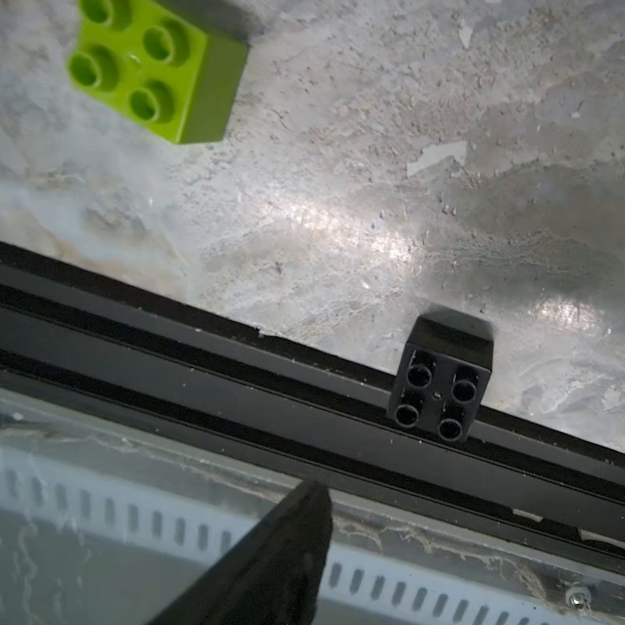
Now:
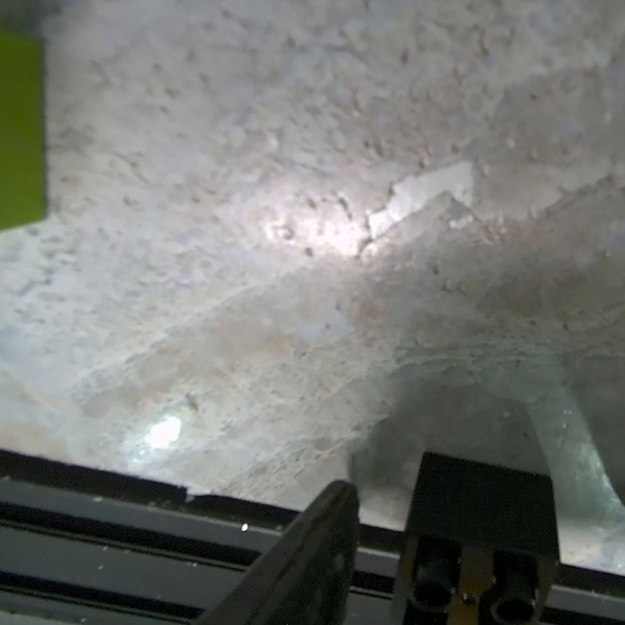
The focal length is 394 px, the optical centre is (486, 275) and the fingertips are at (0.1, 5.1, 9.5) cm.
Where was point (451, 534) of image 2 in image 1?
[429, 351]
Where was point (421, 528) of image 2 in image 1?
[413, 346]
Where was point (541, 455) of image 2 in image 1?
[488, 327]
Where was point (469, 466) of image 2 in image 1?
[445, 327]
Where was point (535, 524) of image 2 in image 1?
[481, 357]
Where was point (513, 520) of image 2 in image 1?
[468, 353]
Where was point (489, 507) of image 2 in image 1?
[452, 345]
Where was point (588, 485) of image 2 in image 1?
[515, 350]
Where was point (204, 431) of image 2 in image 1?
[281, 289]
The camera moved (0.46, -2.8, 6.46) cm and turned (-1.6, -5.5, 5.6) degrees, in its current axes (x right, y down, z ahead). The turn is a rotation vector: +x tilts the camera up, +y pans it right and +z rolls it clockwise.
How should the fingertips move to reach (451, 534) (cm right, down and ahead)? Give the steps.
In image 1: (429, 351)
Lens distortion: small
With the camera's turn undone = (429, 351) rotated by (1.6, 5.5, -5.6) degrees = (474, 342)
Shift in y = 342 - 534 = -192 px
Pixels from centre = 342 - 275 = 67 px
Depth = (focal length * move down - pixels from centre * move ahead) / shift = (394 * (-2.8) - 67 * 6.46) / (-192) = (-1103.2 - 432.82) / (-192) = -1536.02 / (-192) = 8.0 cm
Right of the camera ≈ -0.7 cm
Down from the camera ≈ 4.9 cm
From the fingertips = (right, down, depth) - fingertips = (-0.7, 4.9, 8.0) - (0.1, 5.1, 9.5) = (-0.8, -0.2, -1.5) cm
Between the fingers? yes
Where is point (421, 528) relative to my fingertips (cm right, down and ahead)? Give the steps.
In image 1: (413, 346)
Lens distortion: small
With the camera's turn undone = (413, 346) rotated by (1.6, 5.5, -5.6) degrees = (458, 339)
Shift in y = 339 - 528 = -189 px
Pixels from centre = 339 - 275 = 64 px
Depth = (focal length * move down - pixels from centre * move ahead) / shift = (394 * (-2.8) - 64 * 6.46) / (-189) = (-1103.2 - 413.44) / (-189) = -1516.64 / (-189) = 8.0 cm
Right of the camera ≈ -1.3 cm
Down from the camera ≈ 4.8 cm
From the fingertips = (right, down, depth) - fingertips = (-1.3, 4.8, 8.0) - (0.1, 5.1, 9.5) = (-1.4, -0.3, -1.5) cm
Between the fingers? yes
